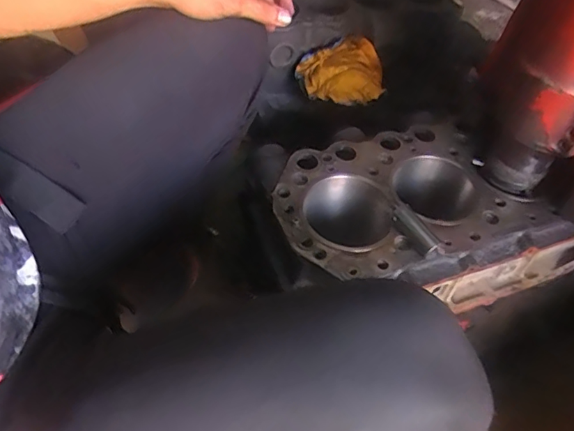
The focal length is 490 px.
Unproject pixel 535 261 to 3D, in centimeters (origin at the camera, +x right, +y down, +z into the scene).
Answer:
(30.5, 5.6, 60.4)

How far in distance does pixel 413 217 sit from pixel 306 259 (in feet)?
0.38

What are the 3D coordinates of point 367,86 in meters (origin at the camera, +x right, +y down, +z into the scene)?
(0.133, -0.213, 0.811)

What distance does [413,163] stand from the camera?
57.5 cm

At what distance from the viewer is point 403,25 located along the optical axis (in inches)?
34.45

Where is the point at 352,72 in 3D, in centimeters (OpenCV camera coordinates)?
(11.0, -24.0, 83.1)

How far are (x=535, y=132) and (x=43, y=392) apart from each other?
0.48 m

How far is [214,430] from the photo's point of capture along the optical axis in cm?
25.2

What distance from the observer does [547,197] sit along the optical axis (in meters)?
0.53

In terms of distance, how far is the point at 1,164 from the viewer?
417 mm

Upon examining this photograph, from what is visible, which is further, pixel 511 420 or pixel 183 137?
pixel 511 420

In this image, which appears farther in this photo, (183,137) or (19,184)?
(183,137)

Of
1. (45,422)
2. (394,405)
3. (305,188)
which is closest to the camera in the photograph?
(394,405)

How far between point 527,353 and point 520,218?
0.858 feet

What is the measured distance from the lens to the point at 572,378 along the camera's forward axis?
0.68 meters

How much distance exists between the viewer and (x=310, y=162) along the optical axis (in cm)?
56.5

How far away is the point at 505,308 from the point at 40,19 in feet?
2.07

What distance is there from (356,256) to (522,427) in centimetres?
39.2

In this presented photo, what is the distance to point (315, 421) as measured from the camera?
0.24m

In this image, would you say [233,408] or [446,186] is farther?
[446,186]

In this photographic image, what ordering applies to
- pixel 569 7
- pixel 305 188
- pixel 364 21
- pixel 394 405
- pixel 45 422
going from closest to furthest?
pixel 394 405 → pixel 45 422 → pixel 569 7 → pixel 305 188 → pixel 364 21

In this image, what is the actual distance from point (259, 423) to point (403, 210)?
0.30 metres

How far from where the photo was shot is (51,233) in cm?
42.6
